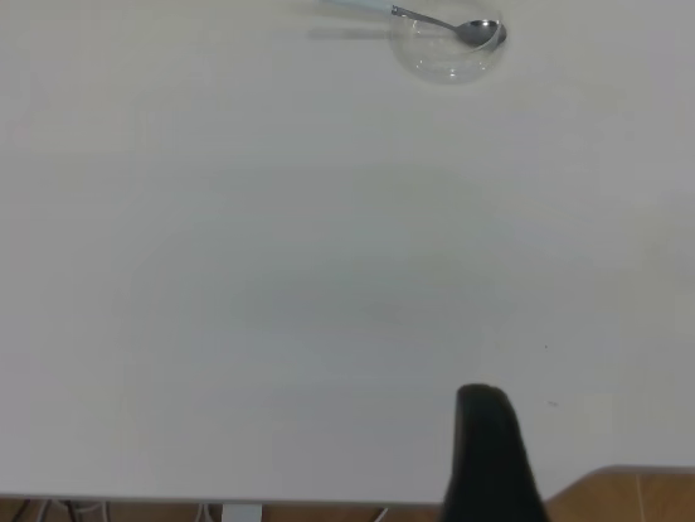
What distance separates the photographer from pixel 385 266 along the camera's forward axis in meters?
0.503

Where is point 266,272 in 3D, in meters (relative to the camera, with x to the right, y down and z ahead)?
(-0.053, 0.008, 0.504)

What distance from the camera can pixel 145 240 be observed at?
51.7 cm

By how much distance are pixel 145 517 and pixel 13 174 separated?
1.003 meters

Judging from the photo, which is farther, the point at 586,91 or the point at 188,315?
the point at 586,91

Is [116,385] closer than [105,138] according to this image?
Yes

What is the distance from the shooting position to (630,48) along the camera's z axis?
0.577 m

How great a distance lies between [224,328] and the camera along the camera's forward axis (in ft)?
1.598

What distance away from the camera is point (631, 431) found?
0.449m

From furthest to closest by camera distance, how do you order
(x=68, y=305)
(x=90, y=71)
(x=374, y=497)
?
1. (x=90, y=71)
2. (x=68, y=305)
3. (x=374, y=497)

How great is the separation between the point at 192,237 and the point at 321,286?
0.095m

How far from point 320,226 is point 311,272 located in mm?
35

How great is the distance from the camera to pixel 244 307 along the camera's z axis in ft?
1.618

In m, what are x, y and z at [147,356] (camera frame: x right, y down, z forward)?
(-0.123, 0.059, 0.481)

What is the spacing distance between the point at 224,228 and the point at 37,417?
0.163 meters

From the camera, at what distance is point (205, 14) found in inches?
23.80

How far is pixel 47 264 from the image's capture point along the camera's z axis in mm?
512

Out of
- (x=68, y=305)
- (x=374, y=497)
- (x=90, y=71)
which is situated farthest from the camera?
(x=90, y=71)

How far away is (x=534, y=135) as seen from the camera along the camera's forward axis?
545mm

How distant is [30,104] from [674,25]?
481mm

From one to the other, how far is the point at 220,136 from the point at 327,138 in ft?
0.251

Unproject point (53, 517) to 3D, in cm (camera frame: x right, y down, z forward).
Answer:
(-52.9, 46.3, 141.3)
